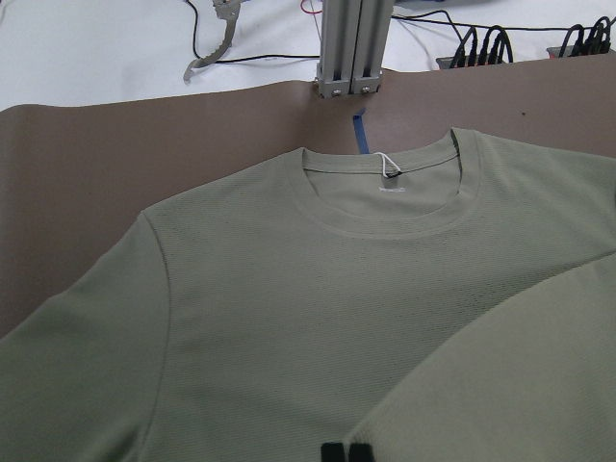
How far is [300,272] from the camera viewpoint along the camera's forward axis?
1.305 feet

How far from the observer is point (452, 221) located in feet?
1.40

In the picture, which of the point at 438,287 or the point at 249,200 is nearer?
the point at 438,287

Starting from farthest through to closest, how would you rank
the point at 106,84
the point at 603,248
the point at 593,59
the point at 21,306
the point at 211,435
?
the point at 106,84
the point at 593,59
the point at 603,248
the point at 21,306
the point at 211,435

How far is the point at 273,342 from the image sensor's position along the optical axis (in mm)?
368

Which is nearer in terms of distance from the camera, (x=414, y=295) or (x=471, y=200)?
(x=414, y=295)

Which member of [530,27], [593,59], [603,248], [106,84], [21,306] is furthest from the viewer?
[530,27]

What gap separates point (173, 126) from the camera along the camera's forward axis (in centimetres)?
47.5

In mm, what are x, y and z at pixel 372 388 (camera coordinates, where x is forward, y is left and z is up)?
(352, -50, -126)

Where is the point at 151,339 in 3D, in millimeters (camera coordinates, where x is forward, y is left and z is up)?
(368, 130, -91)

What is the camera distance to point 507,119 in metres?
0.49

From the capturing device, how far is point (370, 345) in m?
0.37

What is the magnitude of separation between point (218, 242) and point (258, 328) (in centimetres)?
9.1

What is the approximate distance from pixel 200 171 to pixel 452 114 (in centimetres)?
27.9

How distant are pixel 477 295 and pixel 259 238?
0.662 ft

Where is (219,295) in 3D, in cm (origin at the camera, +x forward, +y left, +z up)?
(38.6, 7.7, -5.8)

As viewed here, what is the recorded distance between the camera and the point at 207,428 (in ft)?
1.10

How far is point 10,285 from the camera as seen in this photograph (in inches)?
15.32

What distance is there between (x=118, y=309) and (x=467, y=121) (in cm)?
39.7

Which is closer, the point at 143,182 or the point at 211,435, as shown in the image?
the point at 211,435

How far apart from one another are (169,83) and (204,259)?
36.0 centimetres

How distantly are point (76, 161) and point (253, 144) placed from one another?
18.0cm

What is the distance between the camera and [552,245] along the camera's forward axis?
0.41m
